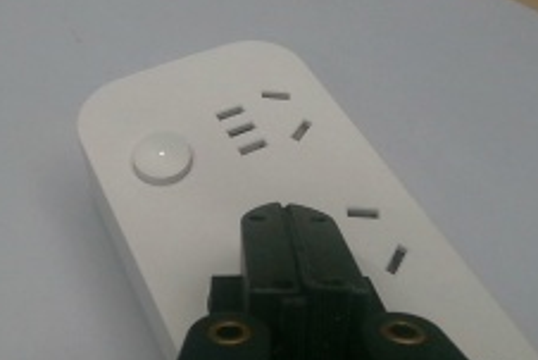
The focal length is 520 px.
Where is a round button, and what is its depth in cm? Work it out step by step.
Pixel: (160, 156)
Opposite edges: (134, 158), (191, 158)
Apparent span = 191 - 134 = 57 px
Actual span ≈ 1.4 cm
Depth = focal length · actual span / apparent span = 520 · 1.4 / 57 = 12.8 cm
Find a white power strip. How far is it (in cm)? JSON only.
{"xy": [217, 137], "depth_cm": 13.5}
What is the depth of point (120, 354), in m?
0.138
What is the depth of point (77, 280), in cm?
14.8
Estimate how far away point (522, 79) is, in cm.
19.9
